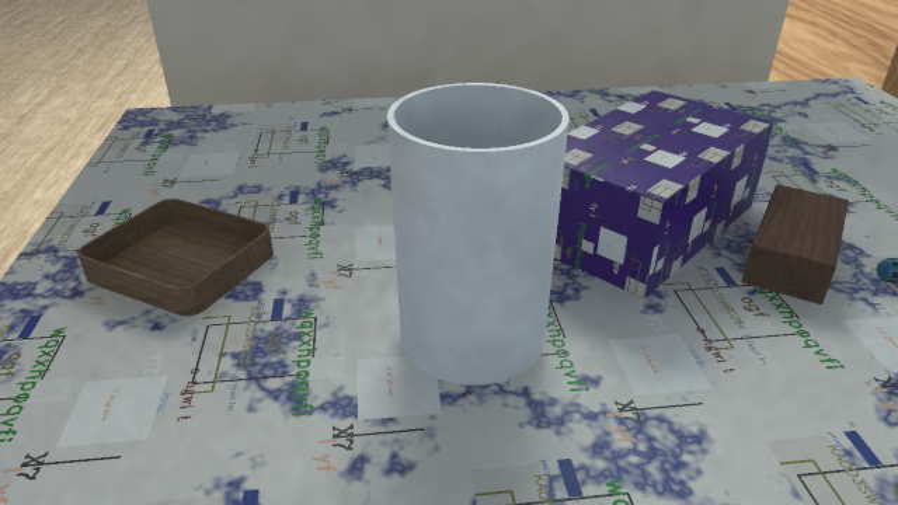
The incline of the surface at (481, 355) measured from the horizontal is 89°.
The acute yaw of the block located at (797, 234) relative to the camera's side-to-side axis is 60°.
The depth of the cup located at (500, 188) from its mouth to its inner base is 14 cm.
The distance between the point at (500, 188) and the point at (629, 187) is 15 cm.
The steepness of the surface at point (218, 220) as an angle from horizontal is 90°.
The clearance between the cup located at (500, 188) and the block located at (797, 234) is 15 cm.
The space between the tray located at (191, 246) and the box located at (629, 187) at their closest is 19 cm.
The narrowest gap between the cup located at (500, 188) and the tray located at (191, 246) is 12 cm.
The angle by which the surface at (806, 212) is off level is 0°.
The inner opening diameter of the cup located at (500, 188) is 9 cm.
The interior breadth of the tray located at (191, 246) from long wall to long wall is 9 cm.
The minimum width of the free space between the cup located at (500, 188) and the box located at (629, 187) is 6 cm.
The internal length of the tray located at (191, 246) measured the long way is 10 cm.
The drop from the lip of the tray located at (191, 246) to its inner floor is 2 cm.
